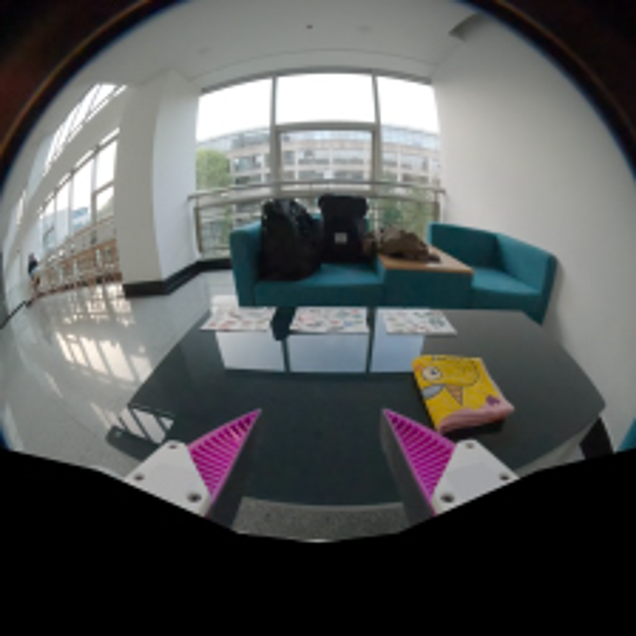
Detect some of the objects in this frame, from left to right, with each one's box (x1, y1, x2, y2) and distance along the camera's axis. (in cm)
1. white printed paper sheet: [202, 307, 275, 332]; 75.1 cm
2. teal sofa: [230, 221, 383, 307]; 109.9 cm
3. black backpack: [261, 199, 321, 281]; 105.6 cm
4. white printed paper sheet: [290, 307, 369, 332]; 72.0 cm
5. black backpack: [318, 193, 369, 261]; 142.0 cm
6. brown bag: [363, 227, 437, 261]; 112.1 cm
7. wooden side table: [378, 247, 474, 309]; 104.8 cm
8. white printed paper sheet: [383, 309, 457, 335]; 69.7 cm
9. yellow picture book: [412, 355, 514, 434]; 38.7 cm
10. teal sofa: [429, 221, 556, 324]; 136.5 cm

